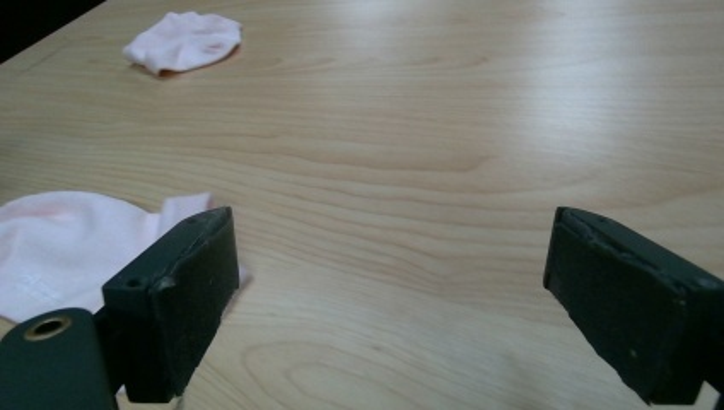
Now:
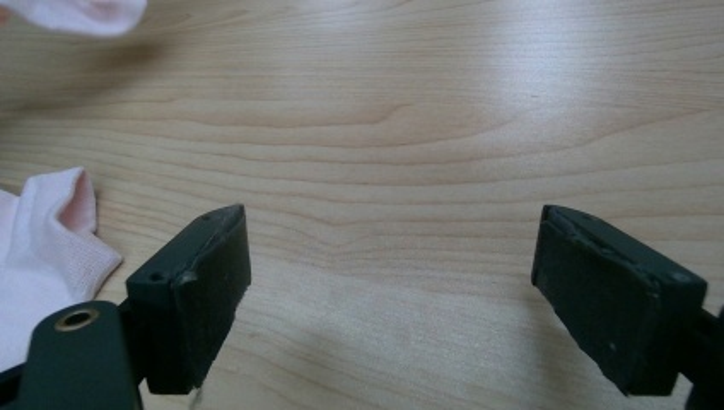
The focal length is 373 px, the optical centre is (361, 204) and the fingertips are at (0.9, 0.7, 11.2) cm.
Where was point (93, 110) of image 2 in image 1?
[203, 140]
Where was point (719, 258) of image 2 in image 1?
out of view
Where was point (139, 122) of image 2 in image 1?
[247, 154]
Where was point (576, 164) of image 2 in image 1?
[654, 221]
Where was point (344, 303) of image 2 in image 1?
[453, 325]
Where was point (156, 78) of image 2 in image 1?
[257, 115]
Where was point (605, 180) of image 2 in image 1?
[681, 236]
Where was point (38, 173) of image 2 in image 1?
[173, 195]
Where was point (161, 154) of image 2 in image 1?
[271, 184]
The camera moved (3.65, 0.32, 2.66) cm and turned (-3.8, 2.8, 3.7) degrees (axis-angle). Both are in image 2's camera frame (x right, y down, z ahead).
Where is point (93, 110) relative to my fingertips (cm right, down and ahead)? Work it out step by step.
Match in image 1: (203, 140)
Lens distortion: small
Corrected for the turn = (203, 140) rotated by (3.8, -2.8, -3.7) degrees = (174, 124)
Disparity in x = 174 - 93 = 81 px
Pixels from centre = 174 - 361 = -187 px
Depth = (focal length * move right - pixels from centre * move ahead) / disparity = (373 * 3.65 - (-187) * 2.66) / 81 = (1361.45 - (-497.42)) / 81 = 1858.87 / 81 = 22.9 cm
Right of the camera ≈ -16.7 cm
Down from the camera ≈ -5.9 cm
Offset = (right, down, depth) - fingertips = (-16.7, -5.9, 22.9) - (0.9, 0.7, 11.2) = (-17.6, -6.6, 11.7) cm
If I closed now, would that point be between the fingertips? no
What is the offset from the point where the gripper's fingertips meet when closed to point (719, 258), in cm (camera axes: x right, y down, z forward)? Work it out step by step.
Match in image 1: out of view, so can't triangulate
Estimated depth ≈ 10.3 cm
Right of the camera = (x - centre x) * depth / focal length = (719 - 361) * 10.3 / 373 = 9.9 cm
Down from the camera = (y - centre y) * depth / focal length = (258 - 204) * 10.3 / 373 = 1.5 cm
Offset = (right, down, depth) - fingertips = (9.9, 1.5, 10.3) - (0.9, 0.7, 11.2) = (9.0, 0.8, -0.9) cm
If I closed now, would that point be between the fingertips? no
